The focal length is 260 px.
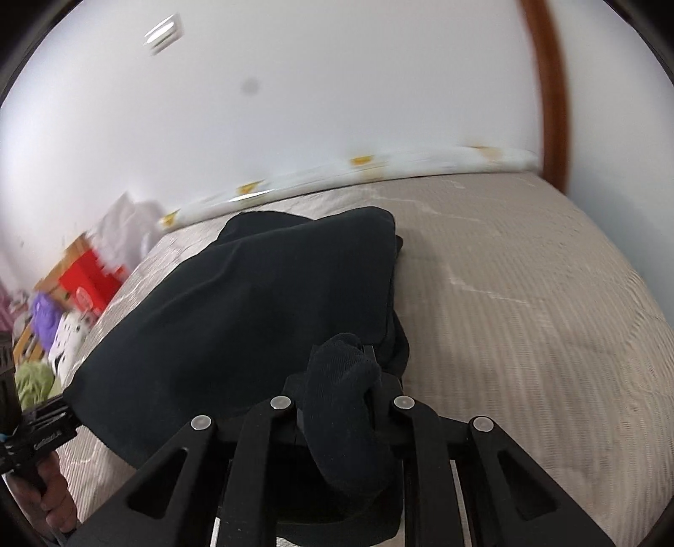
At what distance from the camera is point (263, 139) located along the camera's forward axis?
1.643 ft

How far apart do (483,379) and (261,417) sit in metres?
0.156

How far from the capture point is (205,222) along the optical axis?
57.5cm

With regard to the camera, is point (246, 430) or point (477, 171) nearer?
point (246, 430)

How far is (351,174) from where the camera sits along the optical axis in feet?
1.519

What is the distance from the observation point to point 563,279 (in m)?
0.198

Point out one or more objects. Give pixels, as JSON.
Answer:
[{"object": "garment", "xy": [252, 316]}]

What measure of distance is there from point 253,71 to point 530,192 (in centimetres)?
59.7

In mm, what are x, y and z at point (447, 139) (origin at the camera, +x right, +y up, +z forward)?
(231, 330, 476)

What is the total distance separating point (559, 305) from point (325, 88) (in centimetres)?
55.2

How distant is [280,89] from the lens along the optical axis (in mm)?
428

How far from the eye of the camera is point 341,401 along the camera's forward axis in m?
0.075

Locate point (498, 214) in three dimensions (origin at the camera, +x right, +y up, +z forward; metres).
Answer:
(0.216, 0.104, 0.306)

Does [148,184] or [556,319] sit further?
[148,184]

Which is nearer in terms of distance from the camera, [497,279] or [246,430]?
[246,430]

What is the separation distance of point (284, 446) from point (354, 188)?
1.511 ft

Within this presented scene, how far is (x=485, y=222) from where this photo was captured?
29.7cm

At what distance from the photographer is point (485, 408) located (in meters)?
0.145
